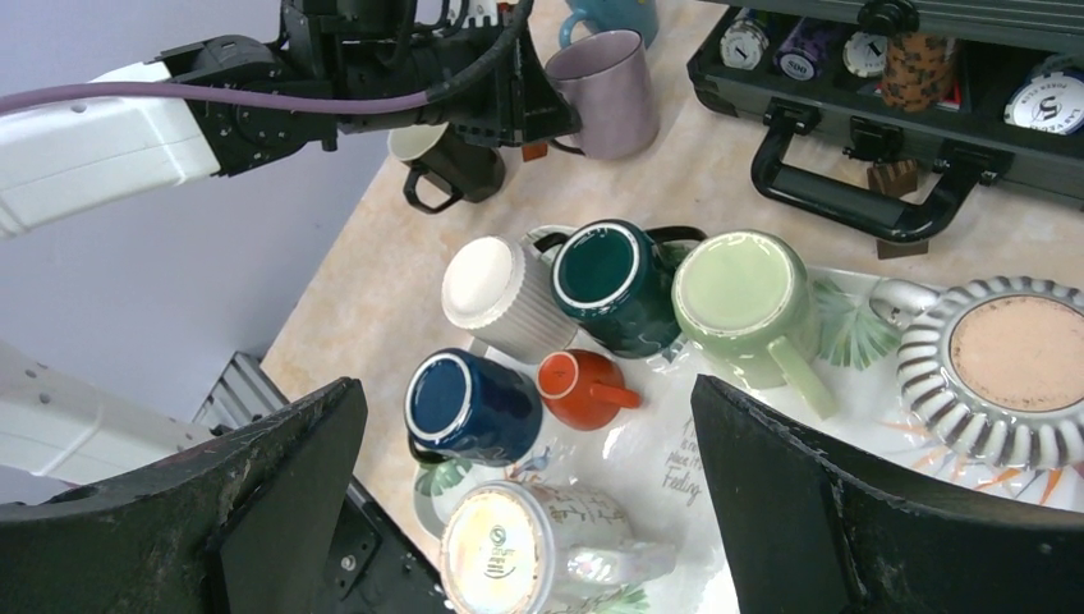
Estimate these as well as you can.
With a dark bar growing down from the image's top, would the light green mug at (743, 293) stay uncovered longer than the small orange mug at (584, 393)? no
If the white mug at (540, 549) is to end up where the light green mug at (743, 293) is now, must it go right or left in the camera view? right
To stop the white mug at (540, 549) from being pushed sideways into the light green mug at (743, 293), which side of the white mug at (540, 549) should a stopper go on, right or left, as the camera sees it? right
